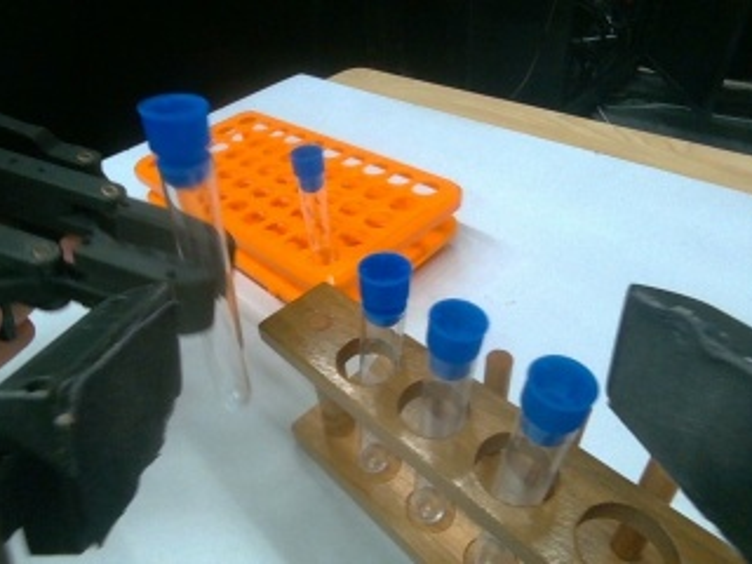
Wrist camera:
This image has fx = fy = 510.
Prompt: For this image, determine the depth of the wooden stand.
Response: 0.128 m

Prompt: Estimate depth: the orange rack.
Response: 0.326 m

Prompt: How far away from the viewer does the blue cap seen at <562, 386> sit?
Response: 0.121 m

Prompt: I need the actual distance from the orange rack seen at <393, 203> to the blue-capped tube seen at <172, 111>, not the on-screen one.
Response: 0.215 m

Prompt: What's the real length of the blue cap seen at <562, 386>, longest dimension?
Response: 0.022 m

